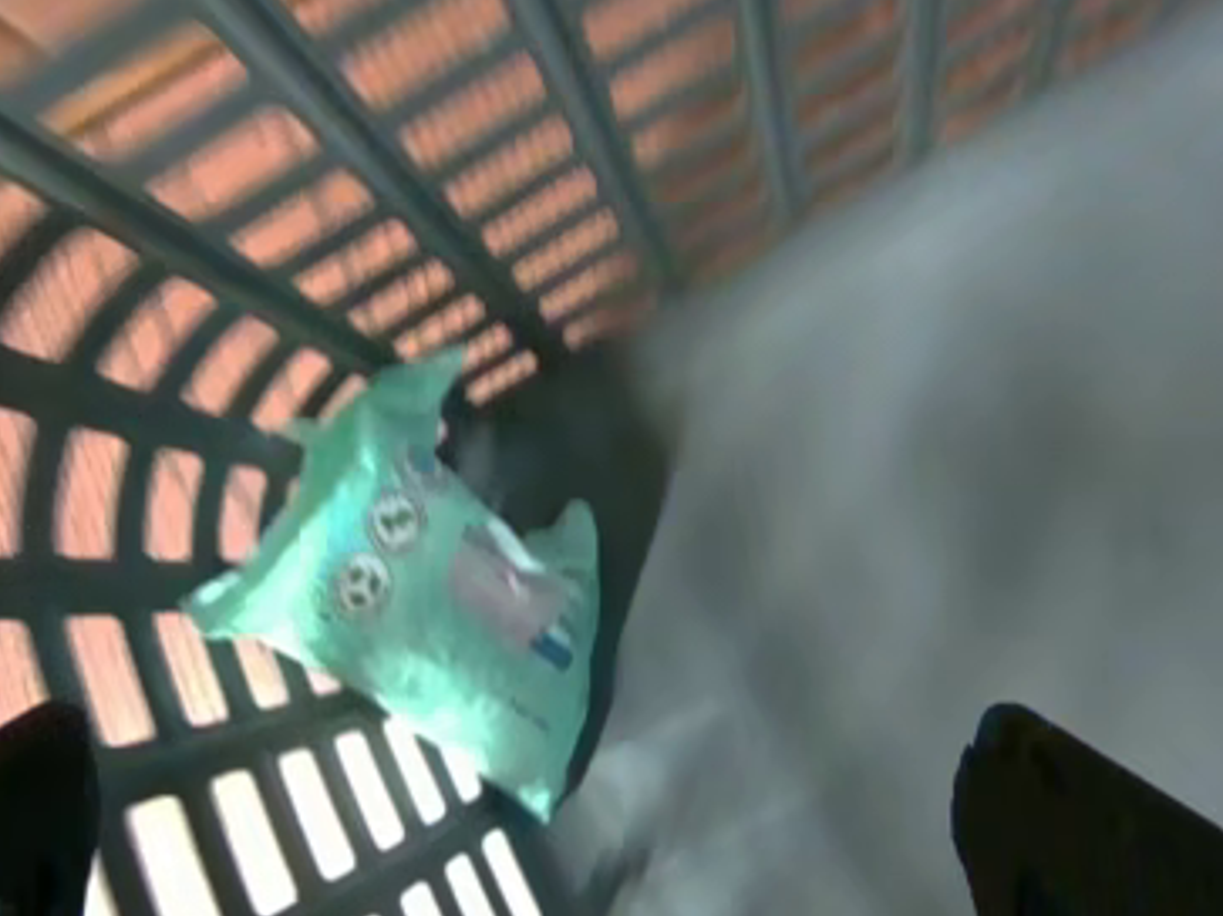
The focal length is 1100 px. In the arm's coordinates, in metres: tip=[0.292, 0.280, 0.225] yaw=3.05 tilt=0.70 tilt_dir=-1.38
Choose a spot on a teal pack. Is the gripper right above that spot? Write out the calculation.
Teal pack: at (436, 607)
Where the gripper would land: (693, 663)
Error right in the picture ≈ -0.050 m
Error up in the picture ≈ 0.013 m
Picture right, in the arm's axes = (cos(yaw), sin(yaw)) = (cos(3.05), sin(3.05)) = (-0.996, 0.091)
Picture up, in the arm's axes = (-sin(yaw), cos(yaw)) = (-0.091, -0.996)
Move = error right * picture right + error up * picture up = -0.050 * (-0.996, 0.091) + 0.013 * (-0.091, -0.996) = (0.049, -0.017) m
Target = tip + move = (0.292, 0.280) + (0.049, -0.017) = (0.341, 0.263) m
Length of the move = sqrt(0.049^2 + (-0.017)^2) = 0.052 m
Lined up (within 0.02 m)? 0.052 >= 0.02, so no
